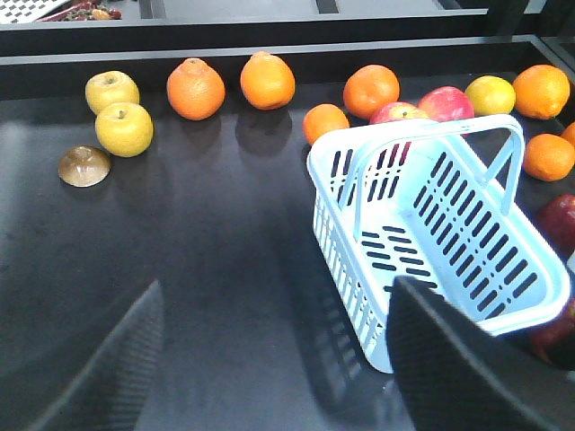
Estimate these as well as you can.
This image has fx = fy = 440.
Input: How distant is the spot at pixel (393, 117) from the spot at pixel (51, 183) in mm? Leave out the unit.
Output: 504
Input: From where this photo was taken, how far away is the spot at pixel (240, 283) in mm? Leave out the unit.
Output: 553
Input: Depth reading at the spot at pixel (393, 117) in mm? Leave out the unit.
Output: 664
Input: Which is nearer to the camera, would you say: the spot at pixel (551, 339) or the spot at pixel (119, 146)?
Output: spot at pixel (551, 339)
